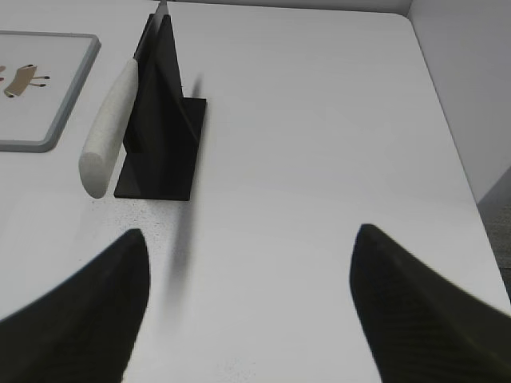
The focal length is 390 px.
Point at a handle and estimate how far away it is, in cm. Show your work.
Pixel: (108, 136)
Endpoints: (94, 122), (124, 131)
Size in the image = sqrt((124 - 94)**2 + (131 - 122)**2) = 31 px
Real size ~ 2.1 cm
Distance = focal length * real size / size in the image = 390 * 2.1 / 31 = 26.4 cm
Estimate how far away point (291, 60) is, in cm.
56.2
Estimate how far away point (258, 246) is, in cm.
38.2
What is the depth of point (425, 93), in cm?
52.4
